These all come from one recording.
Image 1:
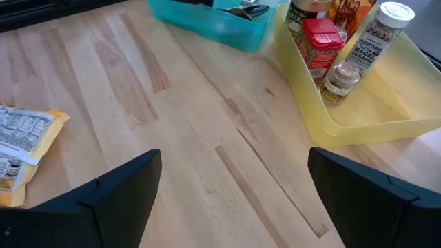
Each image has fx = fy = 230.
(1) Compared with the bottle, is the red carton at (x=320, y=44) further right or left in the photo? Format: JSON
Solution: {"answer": "left"}
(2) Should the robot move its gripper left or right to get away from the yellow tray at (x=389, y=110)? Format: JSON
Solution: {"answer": "left"}
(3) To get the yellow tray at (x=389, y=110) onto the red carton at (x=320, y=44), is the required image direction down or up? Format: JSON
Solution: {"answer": "up"}
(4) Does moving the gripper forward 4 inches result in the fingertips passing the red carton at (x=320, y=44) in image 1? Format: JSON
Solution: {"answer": false}
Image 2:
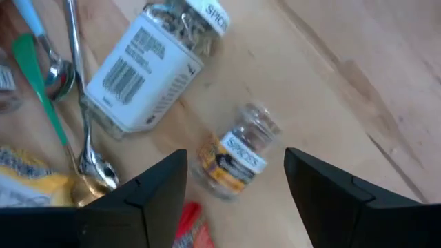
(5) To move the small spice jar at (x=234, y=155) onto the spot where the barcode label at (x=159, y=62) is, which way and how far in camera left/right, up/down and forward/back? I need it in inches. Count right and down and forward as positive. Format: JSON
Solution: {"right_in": -1.8, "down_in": -2.1, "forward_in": 0.2}
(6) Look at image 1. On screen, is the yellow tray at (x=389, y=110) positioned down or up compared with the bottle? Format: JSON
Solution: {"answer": "down"}
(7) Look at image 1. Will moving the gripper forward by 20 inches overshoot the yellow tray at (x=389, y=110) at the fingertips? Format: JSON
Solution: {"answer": true}
